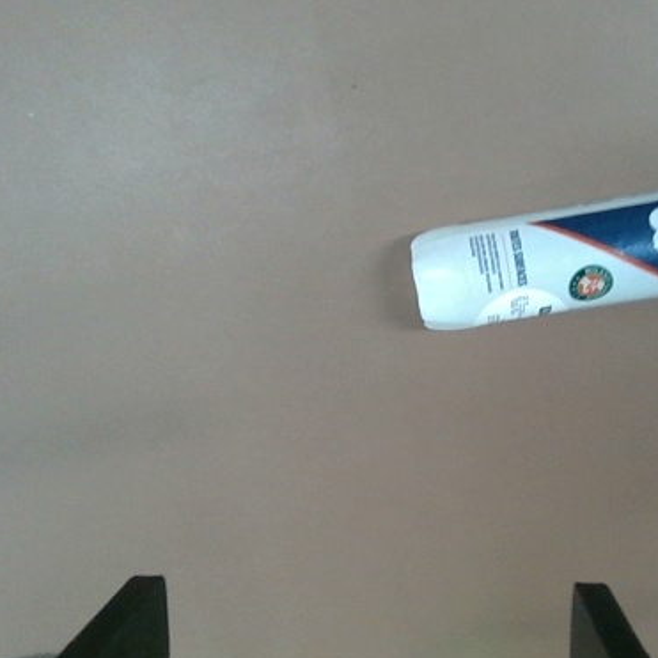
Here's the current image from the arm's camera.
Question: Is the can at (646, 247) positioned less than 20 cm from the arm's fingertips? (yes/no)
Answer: No

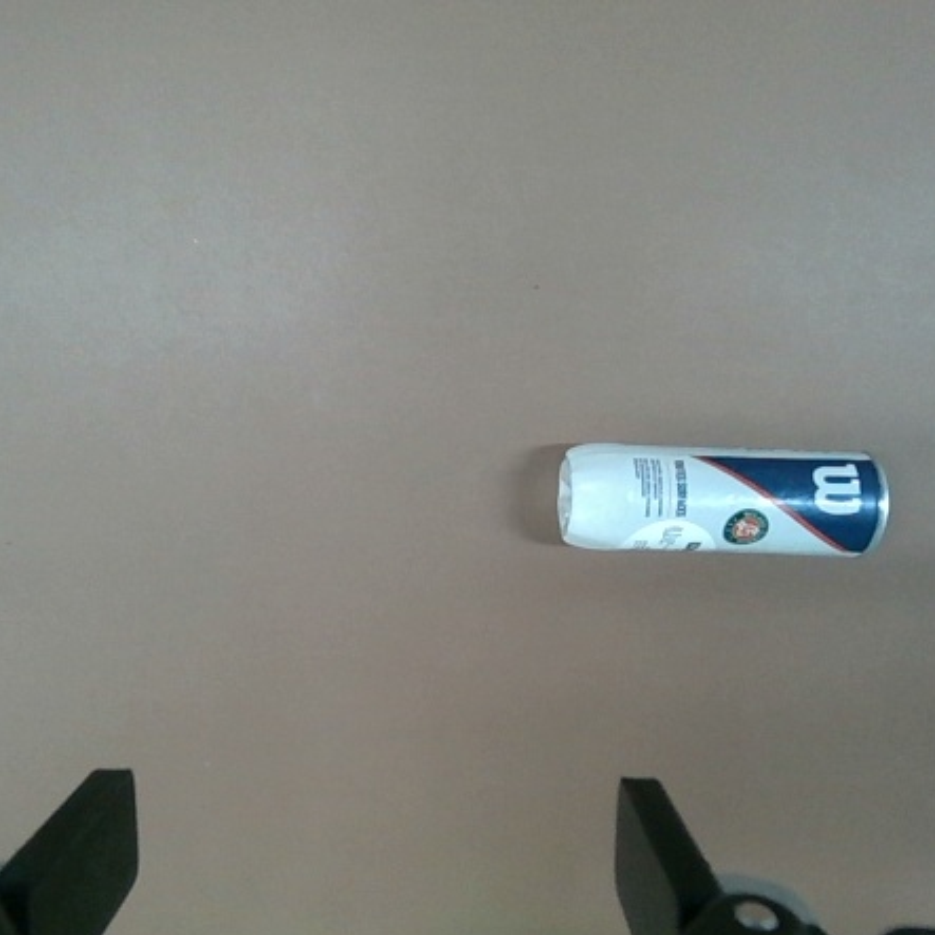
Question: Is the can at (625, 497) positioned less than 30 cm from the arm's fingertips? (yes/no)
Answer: No

